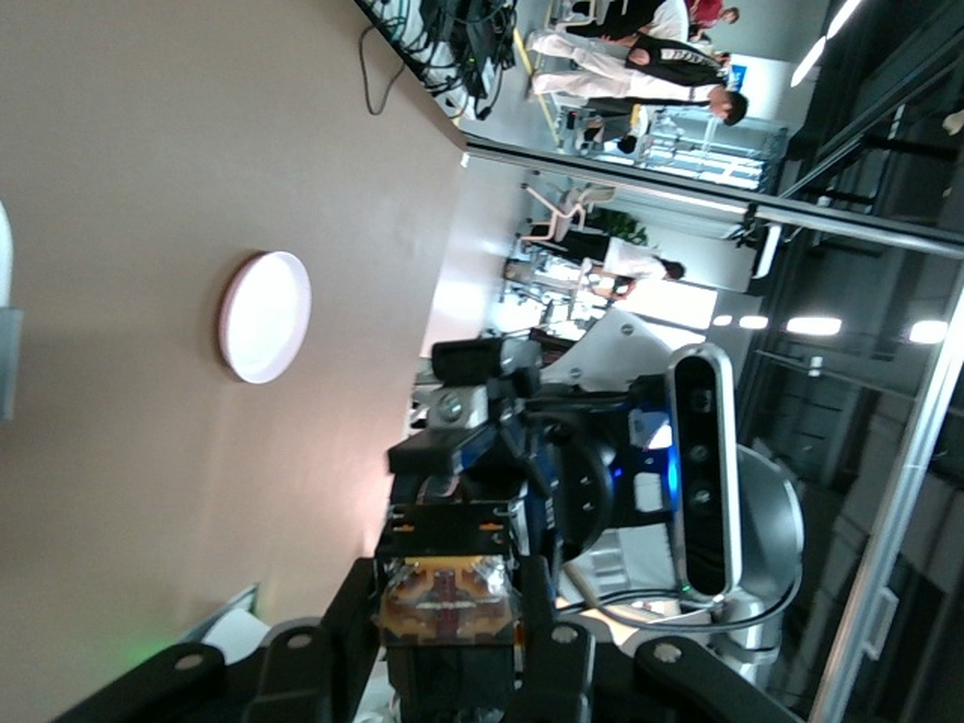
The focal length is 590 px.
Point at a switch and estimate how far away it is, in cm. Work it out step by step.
Location: (446, 592)
Opposite edges: (381, 601), (510, 597)
Size in pixels = sqrt((510 - 381)^2 + (601 - 597)^2) = 129 px
Real size: about 3.0 cm
Distance = focal length * real size / size in pixels = 590 * 3.0 / 129 = 13.7 cm
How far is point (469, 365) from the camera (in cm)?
20.8
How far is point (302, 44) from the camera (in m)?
0.750
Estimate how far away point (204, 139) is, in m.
0.632
